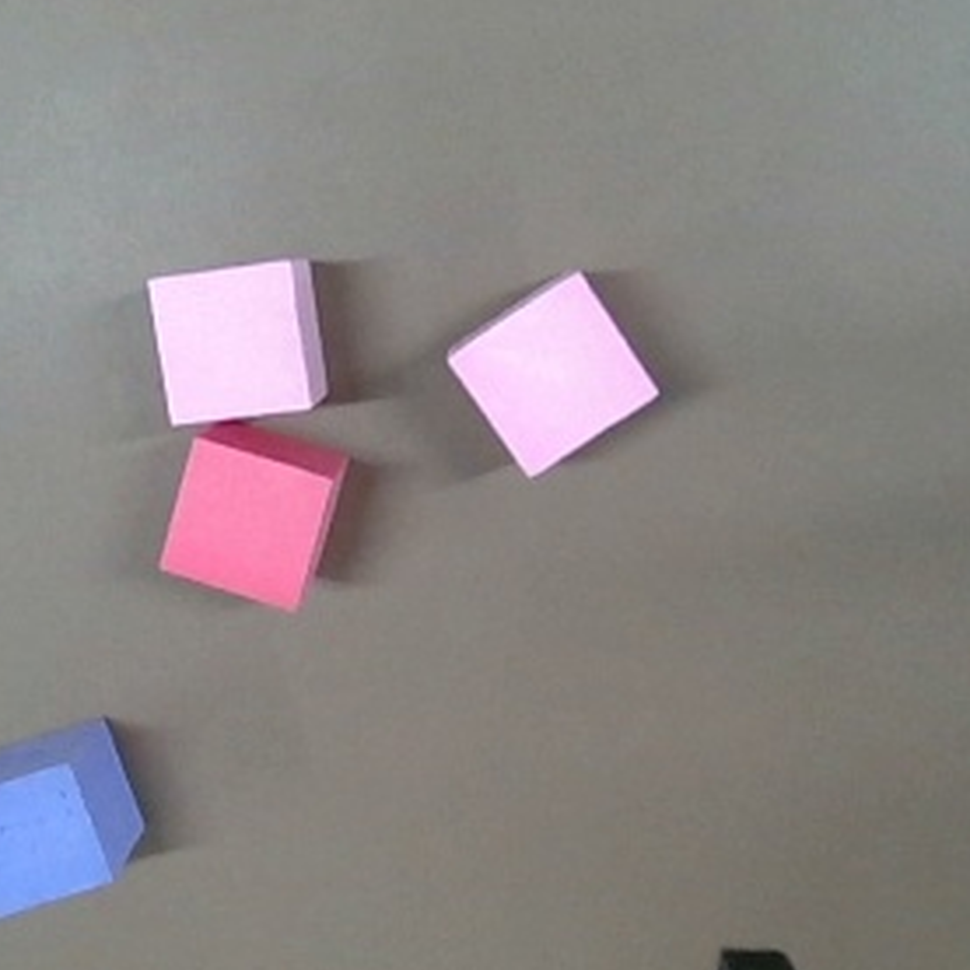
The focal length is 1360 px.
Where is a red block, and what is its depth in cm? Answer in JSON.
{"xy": [250, 516], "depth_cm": 56.4}
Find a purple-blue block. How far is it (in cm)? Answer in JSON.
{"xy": [47, 817], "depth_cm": 59.3}
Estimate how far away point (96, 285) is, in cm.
60.7
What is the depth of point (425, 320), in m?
0.60
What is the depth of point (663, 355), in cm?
59.9
